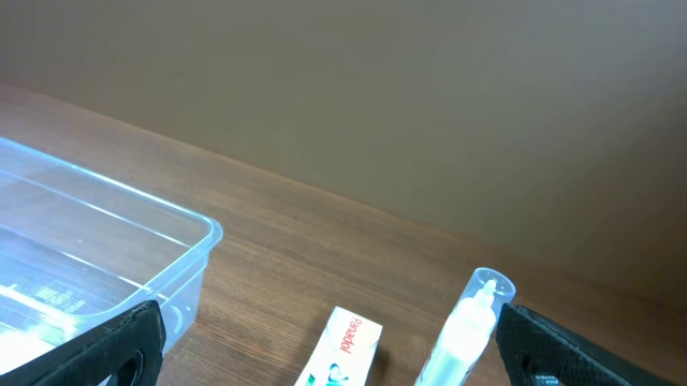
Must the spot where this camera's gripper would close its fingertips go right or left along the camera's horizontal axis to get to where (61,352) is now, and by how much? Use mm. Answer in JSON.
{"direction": "left", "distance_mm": 51}

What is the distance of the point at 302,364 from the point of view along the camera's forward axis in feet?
1.006

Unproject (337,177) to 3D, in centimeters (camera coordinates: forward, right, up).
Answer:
(63.5, -0.5, 2.6)

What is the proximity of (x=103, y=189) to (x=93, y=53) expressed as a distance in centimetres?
48.3

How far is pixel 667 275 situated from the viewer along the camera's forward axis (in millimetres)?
568

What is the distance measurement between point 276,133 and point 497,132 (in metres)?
0.372

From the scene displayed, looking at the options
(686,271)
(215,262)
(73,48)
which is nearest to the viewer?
(215,262)

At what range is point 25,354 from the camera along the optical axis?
0.815 feet

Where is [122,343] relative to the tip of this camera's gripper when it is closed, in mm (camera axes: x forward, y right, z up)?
(-20, -47, 2)

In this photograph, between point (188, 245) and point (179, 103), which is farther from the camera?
point (179, 103)

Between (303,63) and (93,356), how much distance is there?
558 millimetres

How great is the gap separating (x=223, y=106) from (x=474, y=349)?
562 mm

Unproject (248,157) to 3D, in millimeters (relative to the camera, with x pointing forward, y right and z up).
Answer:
(660, -174, 66)

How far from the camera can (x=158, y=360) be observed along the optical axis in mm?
92

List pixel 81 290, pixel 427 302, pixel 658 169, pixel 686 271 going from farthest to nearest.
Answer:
pixel 686 271
pixel 658 169
pixel 427 302
pixel 81 290

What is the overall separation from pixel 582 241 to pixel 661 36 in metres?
0.314

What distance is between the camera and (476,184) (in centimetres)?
58.3

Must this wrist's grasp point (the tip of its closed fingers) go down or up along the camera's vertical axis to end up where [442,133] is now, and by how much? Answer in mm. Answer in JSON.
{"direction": "up", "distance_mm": 129}

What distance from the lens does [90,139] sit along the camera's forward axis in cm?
59.0

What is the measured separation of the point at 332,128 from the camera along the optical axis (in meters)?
0.601

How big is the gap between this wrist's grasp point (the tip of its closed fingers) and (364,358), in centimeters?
22.9

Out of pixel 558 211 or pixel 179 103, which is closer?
pixel 558 211

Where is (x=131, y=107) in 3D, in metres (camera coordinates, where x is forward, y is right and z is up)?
(0.677, -0.409, 0.165)

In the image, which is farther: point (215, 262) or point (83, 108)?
point (83, 108)

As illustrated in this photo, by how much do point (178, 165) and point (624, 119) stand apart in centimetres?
69.4

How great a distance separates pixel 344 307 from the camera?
388 mm

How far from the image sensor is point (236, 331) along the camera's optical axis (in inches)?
12.56
